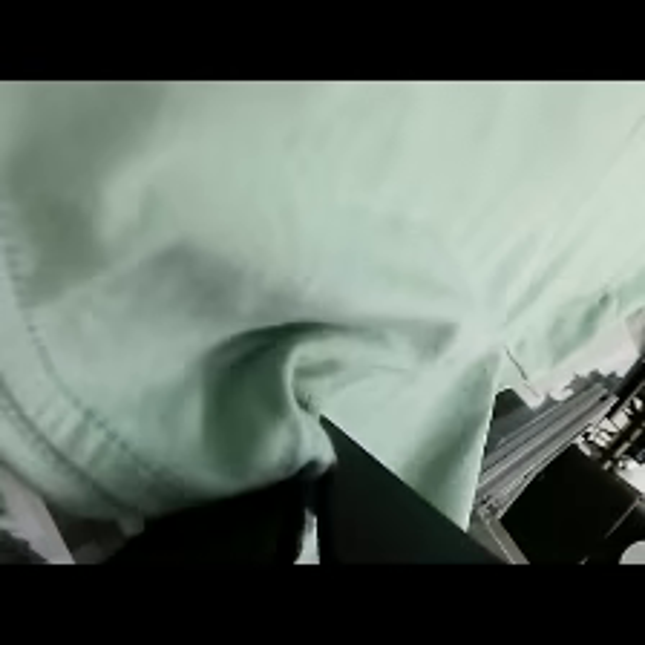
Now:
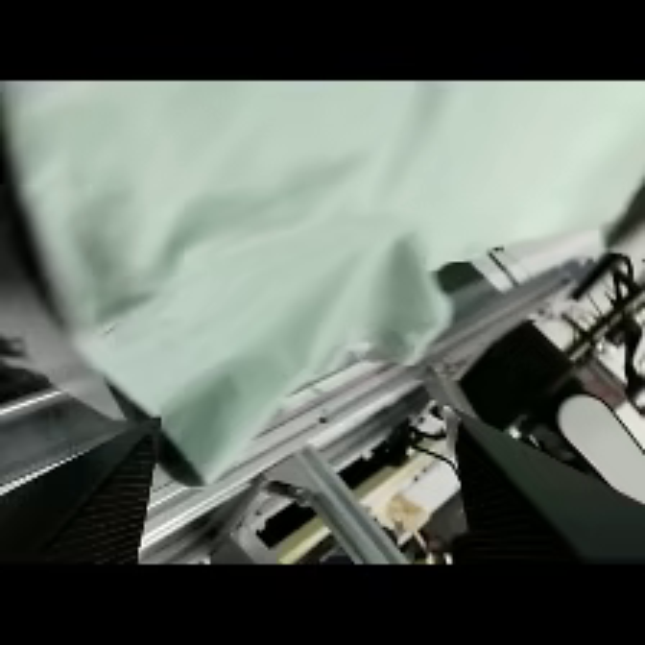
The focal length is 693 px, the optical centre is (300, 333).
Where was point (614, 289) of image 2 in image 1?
[629, 403]
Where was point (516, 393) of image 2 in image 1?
[570, 532]
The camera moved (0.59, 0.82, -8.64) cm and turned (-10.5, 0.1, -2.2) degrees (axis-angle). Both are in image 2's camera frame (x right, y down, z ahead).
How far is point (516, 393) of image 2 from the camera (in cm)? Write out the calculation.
Same point in image 1: (570, 532)
Lens distortion: small
Without the rotation = (570, 532) rotated by (10.5, -0.1, 2.2) degrees = (554, 410)
Parallax in x = 554 - 516 = 38 px
Pixels from centre = 554 - 300 = 254 px
Depth = (focal length × move right - pixels from centre × move ahead) / parallax = (693 × 0.59 - 254 × (-8.64)) / 38 = (408.87 - (-2194.56)) / 38 = 2603.43 / 38 = 68.5 cm
